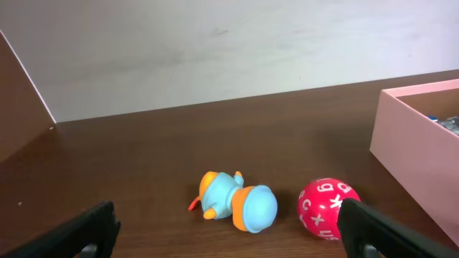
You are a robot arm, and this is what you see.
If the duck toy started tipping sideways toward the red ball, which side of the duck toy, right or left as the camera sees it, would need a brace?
Right
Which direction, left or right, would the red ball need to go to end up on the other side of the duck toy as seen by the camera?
Left
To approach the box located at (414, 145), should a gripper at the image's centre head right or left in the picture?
Right
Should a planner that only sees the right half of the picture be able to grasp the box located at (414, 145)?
Yes
